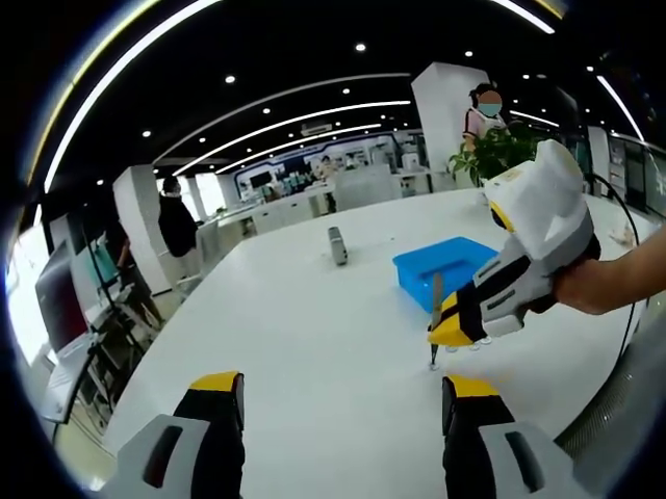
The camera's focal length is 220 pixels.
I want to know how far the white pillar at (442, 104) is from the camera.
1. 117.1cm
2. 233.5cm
2
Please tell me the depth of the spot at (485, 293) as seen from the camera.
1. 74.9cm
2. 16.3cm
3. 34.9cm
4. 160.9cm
2
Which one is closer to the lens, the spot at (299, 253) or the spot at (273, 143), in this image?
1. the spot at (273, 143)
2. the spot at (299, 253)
2
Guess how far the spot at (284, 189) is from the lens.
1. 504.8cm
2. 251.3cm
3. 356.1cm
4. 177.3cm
1
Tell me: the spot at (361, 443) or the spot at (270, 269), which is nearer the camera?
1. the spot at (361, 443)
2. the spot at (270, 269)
1
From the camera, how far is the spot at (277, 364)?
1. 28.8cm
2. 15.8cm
1
